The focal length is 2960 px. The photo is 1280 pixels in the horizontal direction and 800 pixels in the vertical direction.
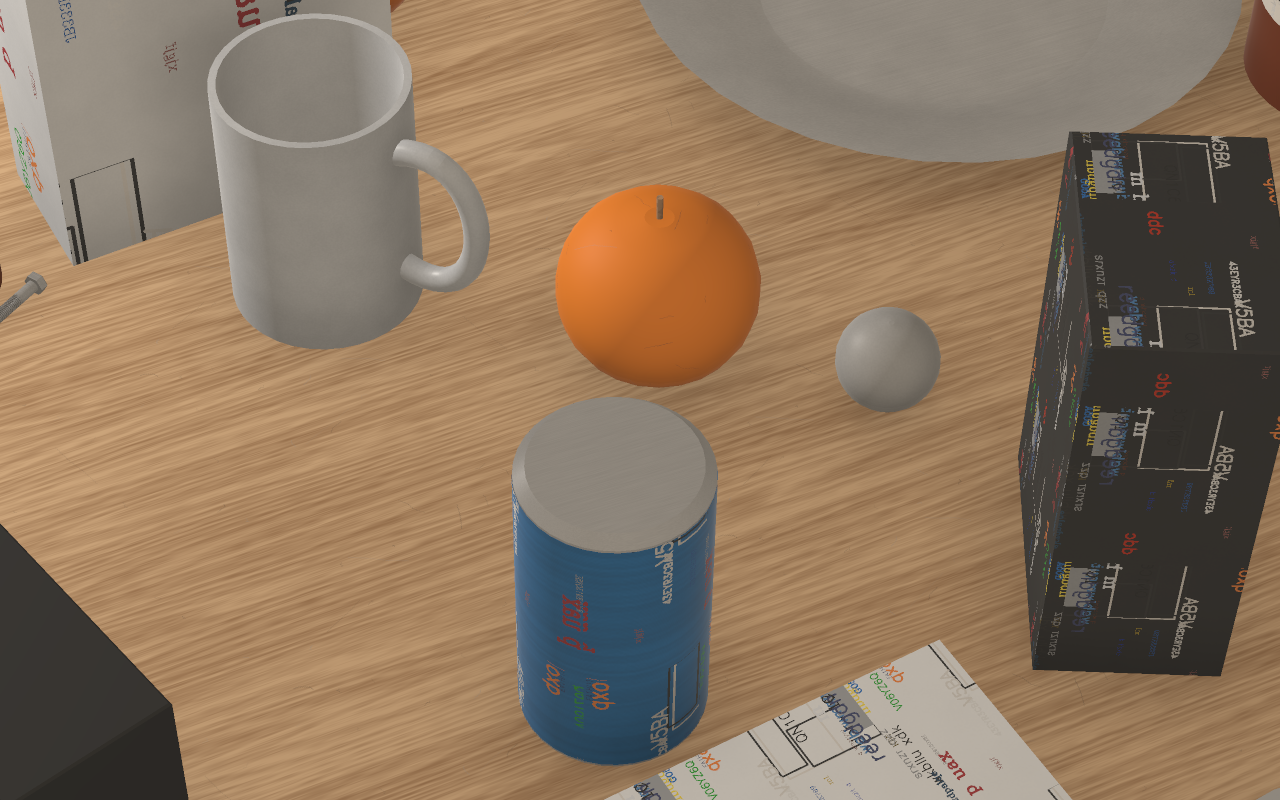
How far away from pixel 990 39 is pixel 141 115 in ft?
1.212

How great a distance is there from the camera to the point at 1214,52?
1238 mm

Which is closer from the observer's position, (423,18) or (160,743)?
(160,743)

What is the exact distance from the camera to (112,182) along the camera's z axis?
1.155 m

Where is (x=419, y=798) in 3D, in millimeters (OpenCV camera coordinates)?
(-75, 135, 1003)

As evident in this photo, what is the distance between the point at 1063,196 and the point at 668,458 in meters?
0.169

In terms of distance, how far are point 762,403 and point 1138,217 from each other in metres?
0.212

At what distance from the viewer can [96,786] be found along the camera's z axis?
90.9cm

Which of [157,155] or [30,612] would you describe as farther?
[157,155]

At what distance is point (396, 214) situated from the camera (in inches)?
43.90

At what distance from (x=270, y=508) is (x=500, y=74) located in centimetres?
25.6

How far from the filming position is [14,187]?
120.6 cm

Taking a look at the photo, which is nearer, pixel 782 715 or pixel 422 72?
pixel 782 715

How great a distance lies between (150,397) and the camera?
3.698 ft

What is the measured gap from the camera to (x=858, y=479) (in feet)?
3.619

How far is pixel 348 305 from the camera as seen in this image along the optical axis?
1130mm

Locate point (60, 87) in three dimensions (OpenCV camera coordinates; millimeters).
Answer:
(-217, -117, 1110)

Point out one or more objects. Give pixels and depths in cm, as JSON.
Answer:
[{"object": "ball", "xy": [887, 359], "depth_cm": 109.8}, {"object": "can", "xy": [613, 578], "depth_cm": 93.4}]
